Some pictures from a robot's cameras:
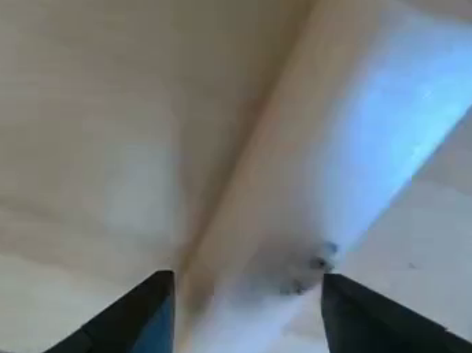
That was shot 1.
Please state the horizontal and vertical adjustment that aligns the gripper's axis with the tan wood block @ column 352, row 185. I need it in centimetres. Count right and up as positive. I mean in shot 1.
+1.8, +2.9
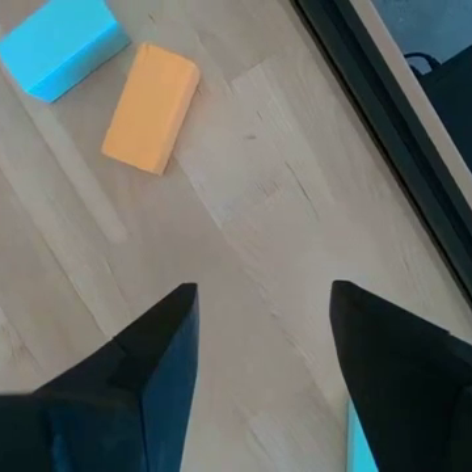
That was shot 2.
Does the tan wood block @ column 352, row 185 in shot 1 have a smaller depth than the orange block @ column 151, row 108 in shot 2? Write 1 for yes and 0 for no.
1
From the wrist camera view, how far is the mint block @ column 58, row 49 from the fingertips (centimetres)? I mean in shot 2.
18.5
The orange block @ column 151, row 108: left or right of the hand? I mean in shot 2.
left
